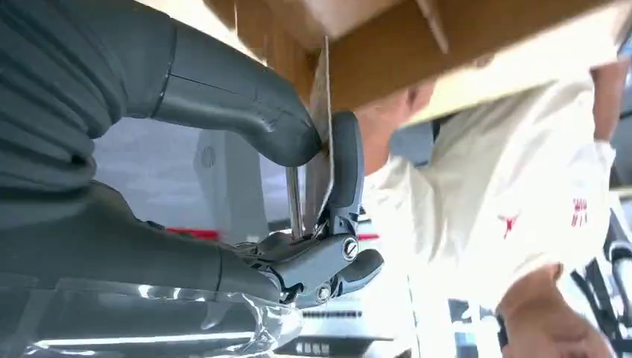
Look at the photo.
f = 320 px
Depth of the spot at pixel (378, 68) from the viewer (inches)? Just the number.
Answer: 8.2
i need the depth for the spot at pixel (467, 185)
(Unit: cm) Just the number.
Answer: 65.8
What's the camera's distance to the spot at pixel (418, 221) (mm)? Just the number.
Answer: 675
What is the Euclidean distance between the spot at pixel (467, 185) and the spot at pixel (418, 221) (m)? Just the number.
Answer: 0.123
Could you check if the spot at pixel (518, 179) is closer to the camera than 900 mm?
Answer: yep
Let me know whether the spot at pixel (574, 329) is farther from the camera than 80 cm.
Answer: nope
